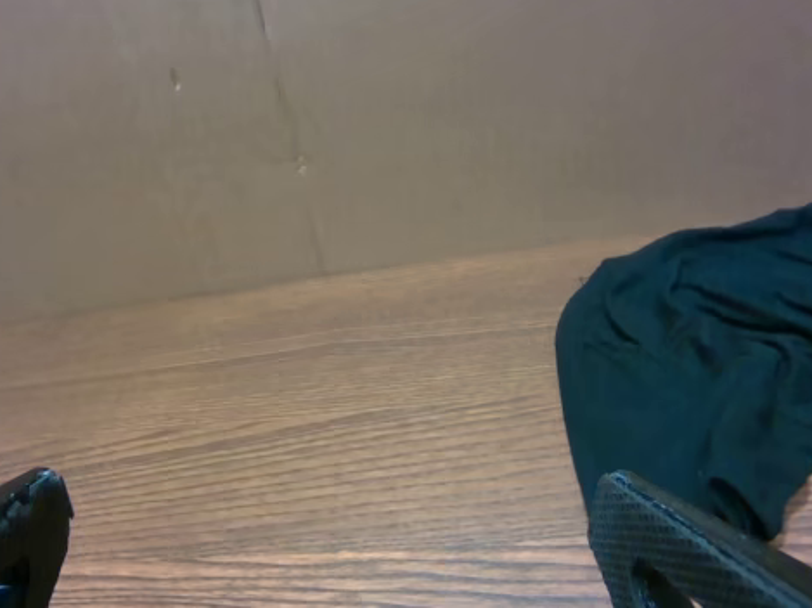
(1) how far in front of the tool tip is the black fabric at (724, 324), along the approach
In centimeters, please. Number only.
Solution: 28.7
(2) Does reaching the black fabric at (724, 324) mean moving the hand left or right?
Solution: right
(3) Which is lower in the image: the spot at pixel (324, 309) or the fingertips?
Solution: the fingertips
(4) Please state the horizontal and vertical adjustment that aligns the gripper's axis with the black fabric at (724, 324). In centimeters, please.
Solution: right by 28.3, then down by 11.6
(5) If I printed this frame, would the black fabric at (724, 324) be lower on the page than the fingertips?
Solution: no
